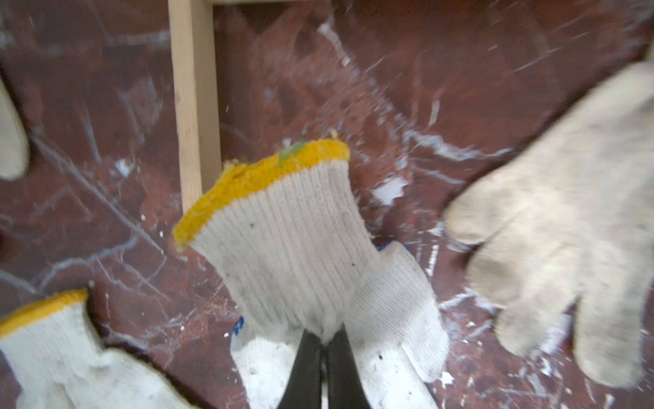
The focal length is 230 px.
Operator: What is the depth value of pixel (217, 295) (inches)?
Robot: 6.1 in
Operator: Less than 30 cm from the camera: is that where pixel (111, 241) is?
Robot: yep
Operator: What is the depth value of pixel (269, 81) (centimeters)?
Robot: 14.2 cm
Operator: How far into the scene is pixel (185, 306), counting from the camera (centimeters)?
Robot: 15.5 cm
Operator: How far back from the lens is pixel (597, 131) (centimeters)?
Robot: 13.2 cm
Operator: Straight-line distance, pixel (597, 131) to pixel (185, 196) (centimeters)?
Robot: 23.6 cm
